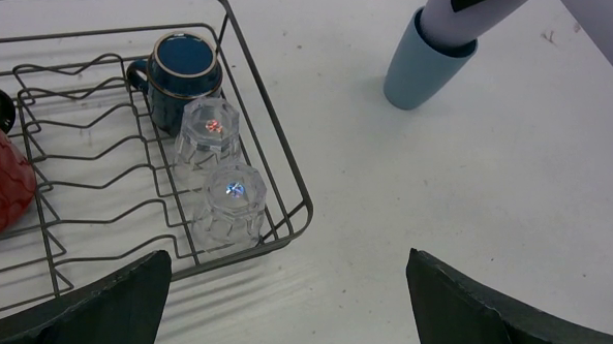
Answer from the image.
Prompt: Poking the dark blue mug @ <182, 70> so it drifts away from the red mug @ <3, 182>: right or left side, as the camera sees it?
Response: left

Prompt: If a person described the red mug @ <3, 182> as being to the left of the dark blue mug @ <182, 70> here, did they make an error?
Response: no

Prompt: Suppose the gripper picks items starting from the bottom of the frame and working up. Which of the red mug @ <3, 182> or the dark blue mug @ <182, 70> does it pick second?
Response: the dark blue mug

